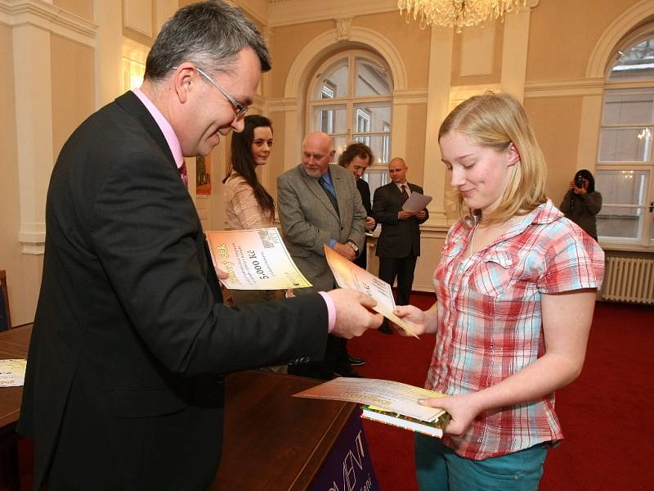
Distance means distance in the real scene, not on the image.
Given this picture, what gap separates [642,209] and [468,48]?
3.21 metres

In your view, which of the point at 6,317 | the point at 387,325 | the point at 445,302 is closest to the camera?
the point at 445,302

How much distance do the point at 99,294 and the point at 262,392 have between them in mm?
899

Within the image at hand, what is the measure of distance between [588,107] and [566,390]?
3951 millimetres

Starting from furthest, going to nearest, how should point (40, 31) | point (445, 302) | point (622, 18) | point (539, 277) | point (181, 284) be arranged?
point (622, 18) → point (40, 31) → point (445, 302) → point (539, 277) → point (181, 284)

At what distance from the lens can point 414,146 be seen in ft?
20.8

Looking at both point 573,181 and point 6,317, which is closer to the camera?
point 6,317

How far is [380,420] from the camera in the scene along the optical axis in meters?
0.77

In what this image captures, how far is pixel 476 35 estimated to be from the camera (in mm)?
5824

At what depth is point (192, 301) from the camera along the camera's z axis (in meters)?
0.67

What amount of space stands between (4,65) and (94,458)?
354cm

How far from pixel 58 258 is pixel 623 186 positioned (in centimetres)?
692

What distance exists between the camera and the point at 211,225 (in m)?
5.69

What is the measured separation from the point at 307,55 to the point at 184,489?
6857 millimetres

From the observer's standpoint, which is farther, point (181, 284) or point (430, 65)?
point (430, 65)

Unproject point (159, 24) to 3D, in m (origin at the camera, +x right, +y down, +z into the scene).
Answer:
(-1.74, -2.29, 4.54)

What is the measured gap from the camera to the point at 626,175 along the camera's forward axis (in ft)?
19.4

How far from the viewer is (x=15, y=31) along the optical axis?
10.5 ft

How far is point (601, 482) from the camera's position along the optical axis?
2207mm

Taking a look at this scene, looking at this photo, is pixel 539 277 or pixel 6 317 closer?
pixel 539 277

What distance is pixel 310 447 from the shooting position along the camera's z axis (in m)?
1.17

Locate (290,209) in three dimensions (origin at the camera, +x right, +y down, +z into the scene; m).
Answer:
(-0.22, -0.22, 2.66)

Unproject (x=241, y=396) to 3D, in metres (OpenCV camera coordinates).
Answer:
(-0.29, 0.51, 1.47)
